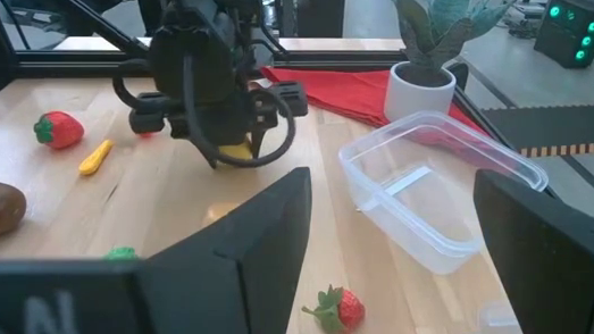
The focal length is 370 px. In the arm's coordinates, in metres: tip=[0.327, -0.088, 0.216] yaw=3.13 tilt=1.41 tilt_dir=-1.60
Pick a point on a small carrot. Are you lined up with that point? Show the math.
Small carrot: pixel (89, 166)
Going straight down, the gripper lands: below the picture
Error right in the picture ≈ -0.297 m
Error up in the picture ≈ 0.258 m
Picture right, in the arm's axes = (cos(yaw), sin(yaw)) = (cos(3.13), sin(3.13)) = (-1.000, 0.012)
Picture up, in the arm's axes = (-sin(yaw), cos(yaw)) = (-0.012, -1.000)
Move = error right × picture right + error up × picture up = -0.297 × (-1.000, 0.012) + 0.258 × (-0.012, -1.000) = (0.294, -0.262) m
New position = tip + move = (0.327, -0.088) + (0.294, -0.262) = (0.621, -0.350) m
Distance to move = √(0.294² + (-0.262)²) = 0.394 m
Lined up (within 0.02 m)? 0.394 ≥ 0.02, so no
